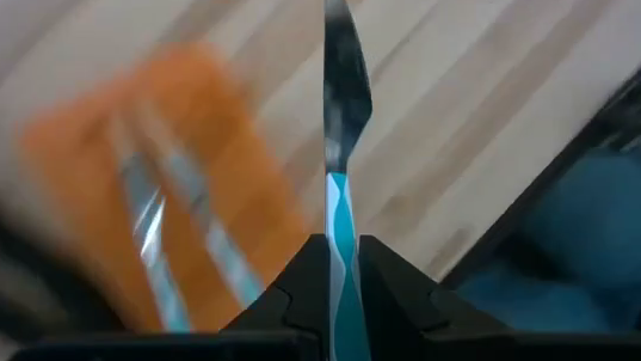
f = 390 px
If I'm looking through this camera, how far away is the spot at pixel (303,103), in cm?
roughly 31.3cm
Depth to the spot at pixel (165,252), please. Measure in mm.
roughly 307mm
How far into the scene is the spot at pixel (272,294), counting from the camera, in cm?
roughly 6.8cm
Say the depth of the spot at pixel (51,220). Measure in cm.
roughly 28.0cm
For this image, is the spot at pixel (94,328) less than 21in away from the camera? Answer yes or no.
yes
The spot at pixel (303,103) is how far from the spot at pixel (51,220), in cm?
roughly 21.1cm
